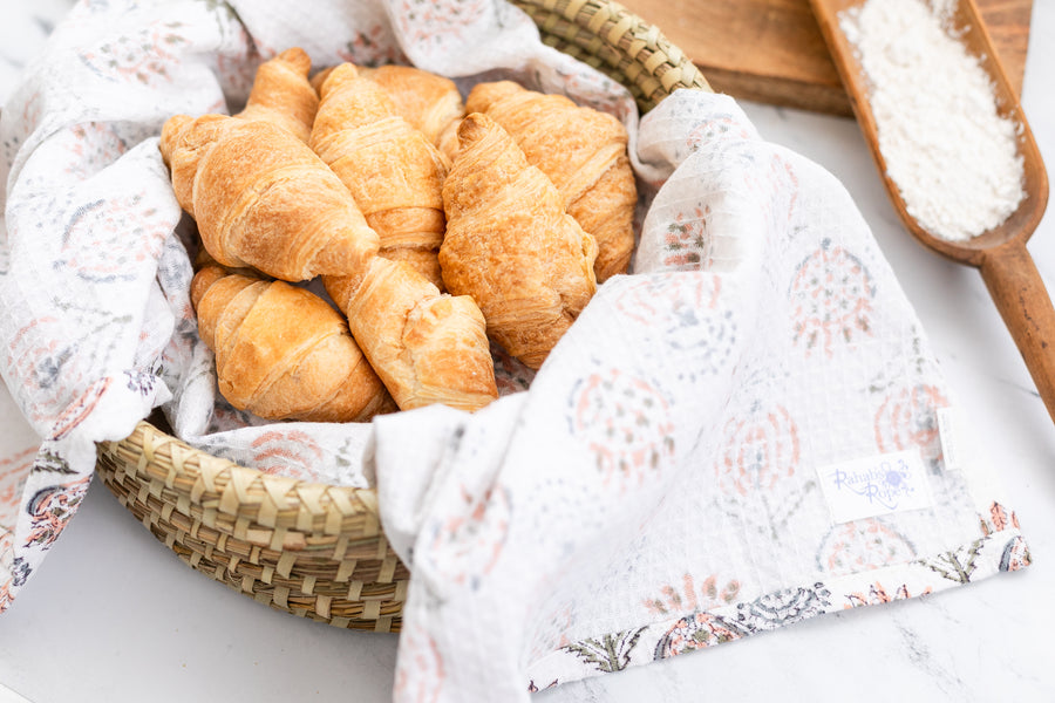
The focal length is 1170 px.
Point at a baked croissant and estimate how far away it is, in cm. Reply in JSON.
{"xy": [512, 243], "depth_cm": 54.1}
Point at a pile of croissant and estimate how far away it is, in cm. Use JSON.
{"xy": [392, 234], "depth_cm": 56.3}
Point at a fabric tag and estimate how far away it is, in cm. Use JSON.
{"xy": [875, 485], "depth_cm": 56.8}
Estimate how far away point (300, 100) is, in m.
0.608
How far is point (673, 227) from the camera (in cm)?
55.5
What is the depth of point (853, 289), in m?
0.577
